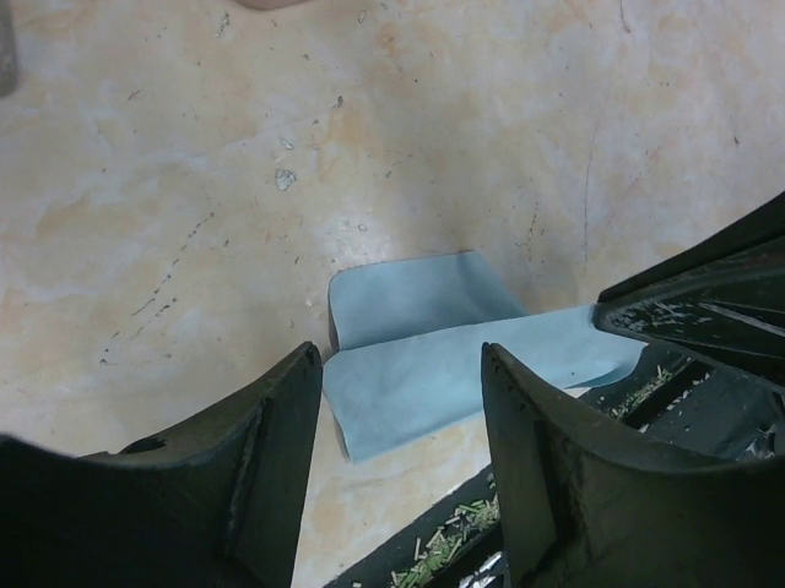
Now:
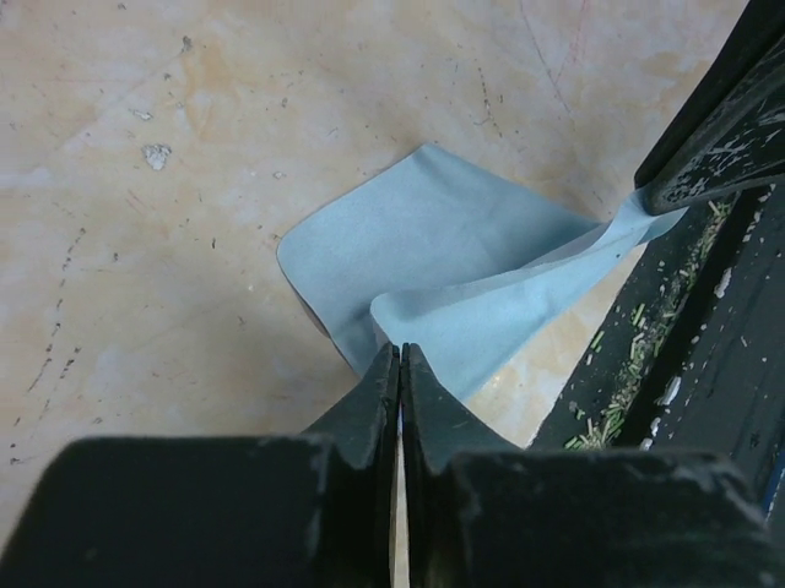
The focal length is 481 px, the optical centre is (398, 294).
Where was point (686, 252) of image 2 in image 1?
[623, 397]
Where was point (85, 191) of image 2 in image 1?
[225, 186]
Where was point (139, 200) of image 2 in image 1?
[259, 207]
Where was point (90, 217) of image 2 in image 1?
[221, 206]
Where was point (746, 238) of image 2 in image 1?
[670, 407]
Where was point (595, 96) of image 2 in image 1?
[611, 256]
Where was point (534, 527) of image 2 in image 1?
on the gripper
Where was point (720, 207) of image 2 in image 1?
[664, 373]
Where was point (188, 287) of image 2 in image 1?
[266, 285]
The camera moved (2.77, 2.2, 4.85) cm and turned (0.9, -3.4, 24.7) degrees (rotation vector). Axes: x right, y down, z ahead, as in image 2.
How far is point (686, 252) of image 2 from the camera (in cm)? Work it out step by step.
Match in image 1: (623, 397)
Lens distortion: small
Corrected for the turn = (623, 397) rotated by (-0.9, 3.4, -24.7) degrees = (684, 295)
Shift in y = 295 - 252 = 43 px
Pixels from centre = 295 - 294 = 1 px
Depth = (focal length · move down - pixels from centre · move ahead) / shift = (481 · 2.2 - 1 · 4.85) / 43 = (1058.2 - 4.85) / 43 = 1053.35 / 43 = 24.5 cm
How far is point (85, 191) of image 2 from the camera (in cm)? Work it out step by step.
Match in image 1: (225, 186)
Lens distortion: small
Corrected for the turn = (225, 186) rotated by (-0.9, 3.4, -24.7) degrees = (229, 270)
Shift in x = 229 - 85 = 144 px
Pixels from centre = 229 - 398 = -169 px
Depth = (focal length · move right - pixels from centre · move ahead) / shift = (481 · 2.77 - (-169) · 4.85) / 144 = (1332.37 - (-819.65)) / 144 = 2152.02 / 144 = 14.9 cm
